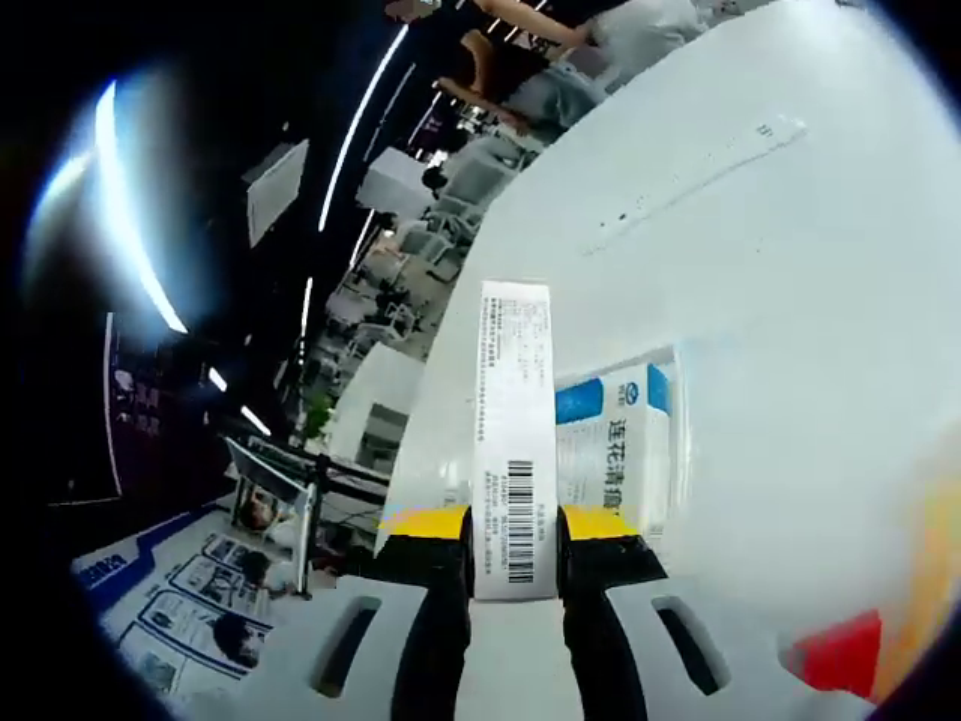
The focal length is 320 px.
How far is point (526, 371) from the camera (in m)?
0.119
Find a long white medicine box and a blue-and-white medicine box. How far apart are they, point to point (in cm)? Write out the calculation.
Long white medicine box: pixel (515, 428), depth ≈ 11.0 cm
Blue-and-white medicine box: pixel (616, 451), depth ≈ 17.0 cm
Difference across the image ≈ 6.3 cm
Depth difference = 17.0 - 11.0 = 6.0 cm
Total distance = sqrt(difference across the image^2 + depth difference^2) = sqrt(6.3^2 + 6.0^2) = 8.7 cm
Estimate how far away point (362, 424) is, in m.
1.838
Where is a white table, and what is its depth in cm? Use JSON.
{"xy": [781, 287], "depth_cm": 14.5}
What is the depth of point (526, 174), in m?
0.784
